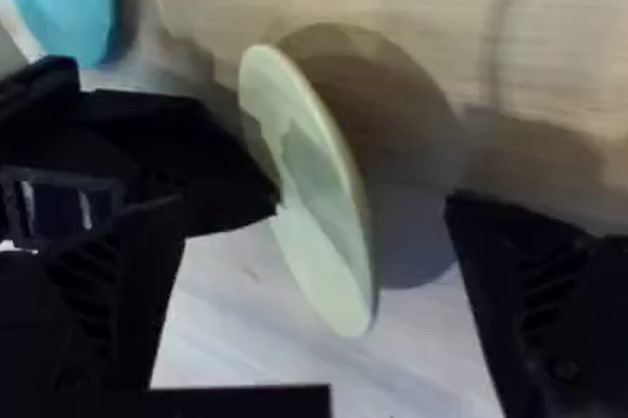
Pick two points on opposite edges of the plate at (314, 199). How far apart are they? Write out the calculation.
Real size ≈ 10.7 cm
Opposite edges: (273, 46), (352, 336)
Size in the image = √((352 - 273)² + (336 - 46)²) = 301 px
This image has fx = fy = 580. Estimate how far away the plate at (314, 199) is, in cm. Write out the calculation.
Depth = focal length · real size / size in the image = 580 · 10.7 / 301 = 20.6 cm
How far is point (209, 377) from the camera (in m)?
0.400
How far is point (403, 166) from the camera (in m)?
0.219
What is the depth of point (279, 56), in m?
0.189
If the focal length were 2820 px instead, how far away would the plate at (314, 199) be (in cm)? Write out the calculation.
Depth = focal length · real size / size in the image = 2820 · 10.7 / 301 = 100.2 cm
